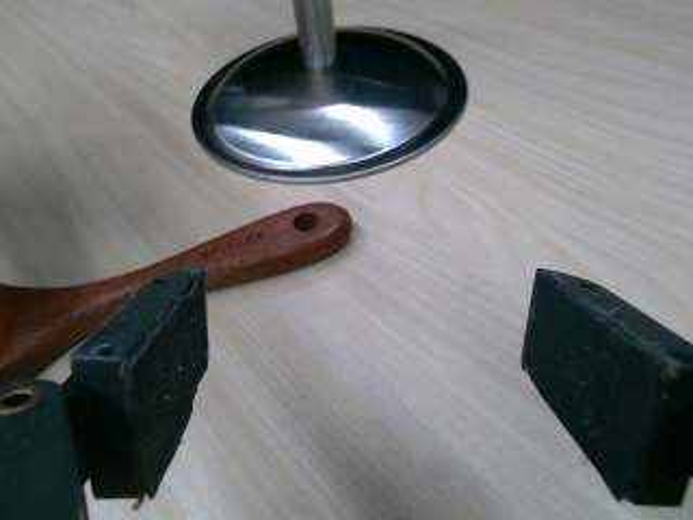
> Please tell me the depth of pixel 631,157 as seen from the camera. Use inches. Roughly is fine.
8in
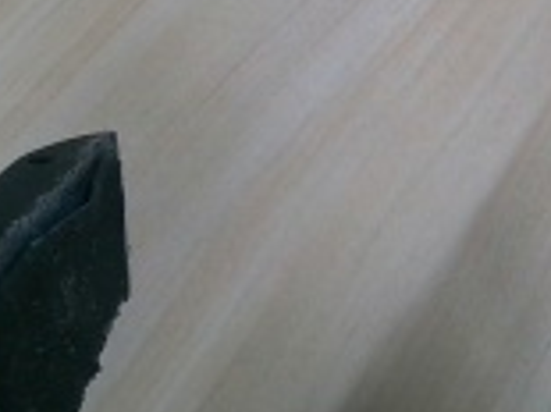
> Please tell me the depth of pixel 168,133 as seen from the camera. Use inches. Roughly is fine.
6in
